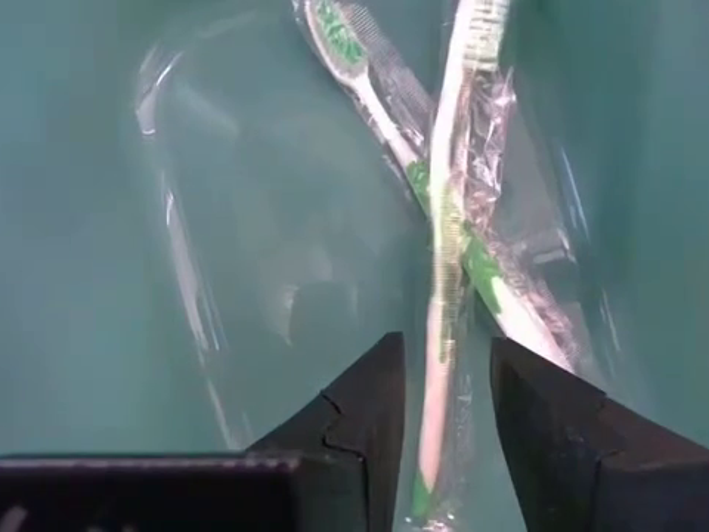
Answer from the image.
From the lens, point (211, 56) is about 7.3 inches away.
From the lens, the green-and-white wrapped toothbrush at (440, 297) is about 6.6 inches away.
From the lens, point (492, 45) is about 6.4 inches away.
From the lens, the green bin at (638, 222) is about 5.4 inches away.
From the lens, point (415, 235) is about 6.9 inches away.
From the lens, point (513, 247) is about 6.6 inches away.
